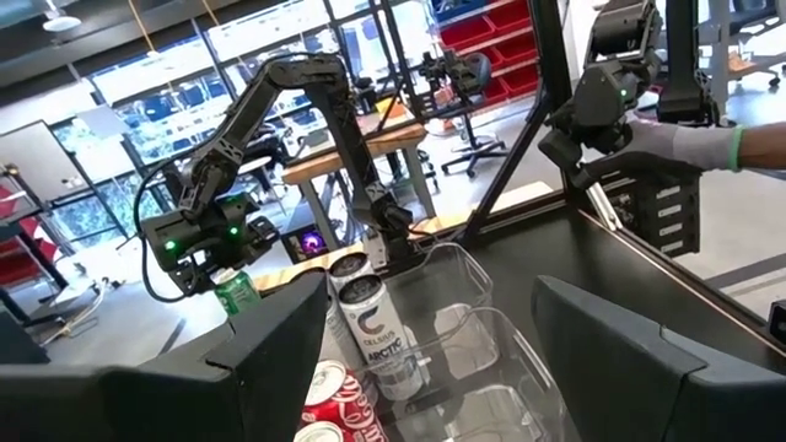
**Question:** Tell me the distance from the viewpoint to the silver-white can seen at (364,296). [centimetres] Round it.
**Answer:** 45 cm.

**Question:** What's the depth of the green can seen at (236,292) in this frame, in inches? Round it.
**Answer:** 28 in.

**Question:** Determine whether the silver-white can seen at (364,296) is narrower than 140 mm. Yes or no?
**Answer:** Yes.

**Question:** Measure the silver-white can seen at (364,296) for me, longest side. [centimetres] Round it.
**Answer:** 16 cm.

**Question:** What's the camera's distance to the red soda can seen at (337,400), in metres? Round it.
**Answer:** 0.37 m.

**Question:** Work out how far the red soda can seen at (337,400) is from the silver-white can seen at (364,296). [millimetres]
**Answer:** 116 mm.

